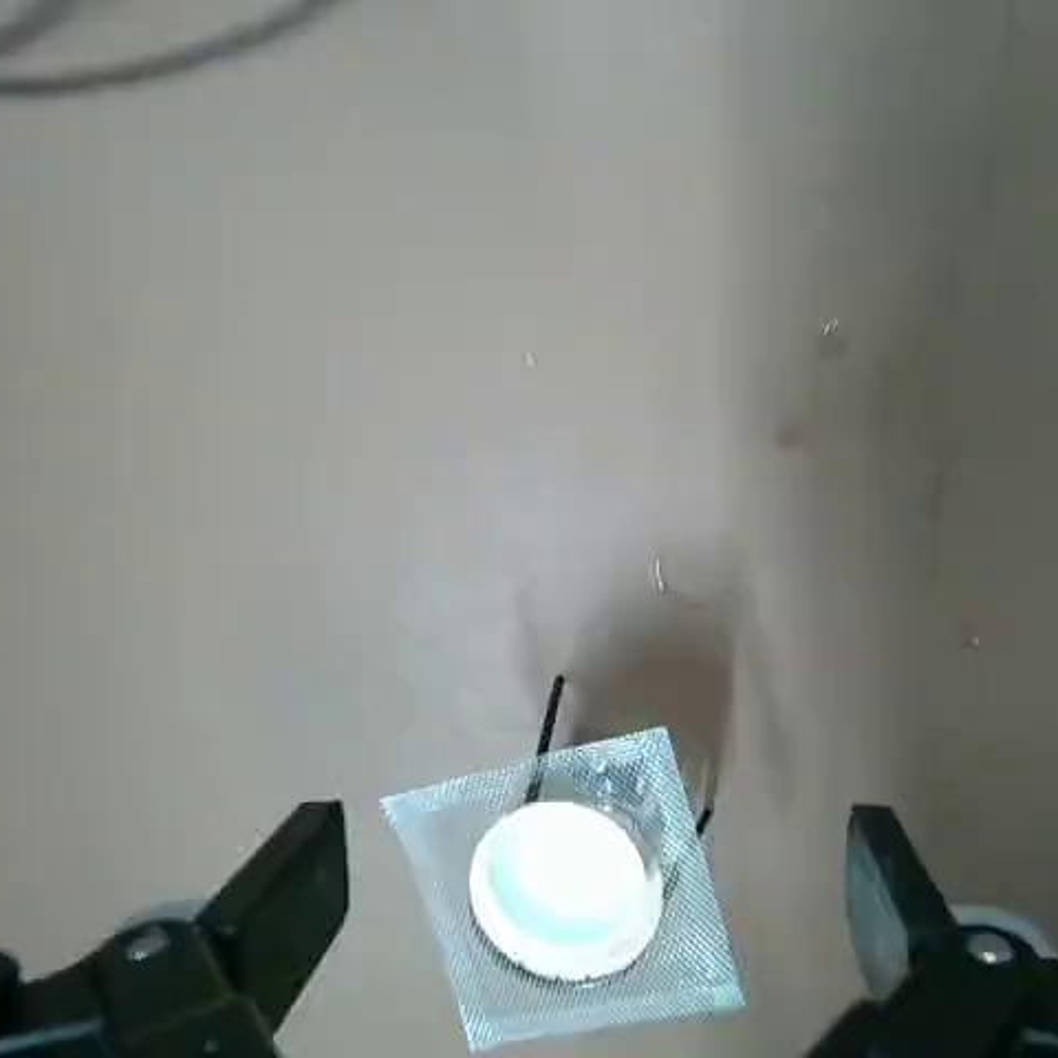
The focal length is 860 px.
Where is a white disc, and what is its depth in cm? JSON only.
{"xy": [567, 898], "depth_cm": 35.4}
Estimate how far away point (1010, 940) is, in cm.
9.5
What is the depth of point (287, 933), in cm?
11.8
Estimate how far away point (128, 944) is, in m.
0.10
